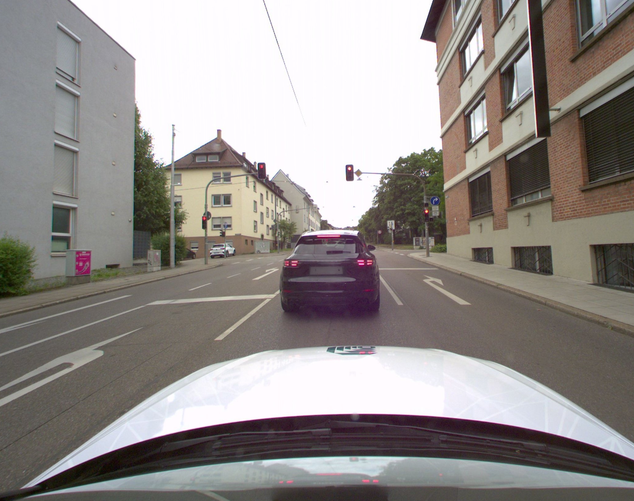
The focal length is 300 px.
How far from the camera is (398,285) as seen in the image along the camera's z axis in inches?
352

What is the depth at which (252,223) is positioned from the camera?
141 feet

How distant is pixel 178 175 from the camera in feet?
130

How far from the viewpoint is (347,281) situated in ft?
18.3

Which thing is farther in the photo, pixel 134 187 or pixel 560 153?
pixel 134 187

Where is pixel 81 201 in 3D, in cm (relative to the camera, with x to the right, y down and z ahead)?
(-1137, -242, 1574)

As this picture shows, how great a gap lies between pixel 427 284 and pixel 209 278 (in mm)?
8895

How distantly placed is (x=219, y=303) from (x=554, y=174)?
1037 cm

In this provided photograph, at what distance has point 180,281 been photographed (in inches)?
509

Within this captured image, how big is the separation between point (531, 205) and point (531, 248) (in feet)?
5.00

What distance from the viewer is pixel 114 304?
8508 millimetres

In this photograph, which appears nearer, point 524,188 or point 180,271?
point 524,188

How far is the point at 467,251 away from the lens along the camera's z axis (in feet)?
51.4

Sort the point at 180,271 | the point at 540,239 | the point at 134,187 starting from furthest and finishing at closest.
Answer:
the point at 134,187, the point at 180,271, the point at 540,239

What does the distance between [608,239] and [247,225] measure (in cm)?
3776

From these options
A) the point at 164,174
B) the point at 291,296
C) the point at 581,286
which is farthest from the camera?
the point at 164,174

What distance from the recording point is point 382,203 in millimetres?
45631

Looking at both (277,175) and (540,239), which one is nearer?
(540,239)

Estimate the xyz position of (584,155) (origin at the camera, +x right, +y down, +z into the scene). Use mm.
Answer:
(7351, -2568, 7343)

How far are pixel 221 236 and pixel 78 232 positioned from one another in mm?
23388

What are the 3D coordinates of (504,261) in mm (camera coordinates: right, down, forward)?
(7844, 456, 11770)

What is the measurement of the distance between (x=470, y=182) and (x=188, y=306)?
14407 mm

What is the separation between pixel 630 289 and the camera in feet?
20.4
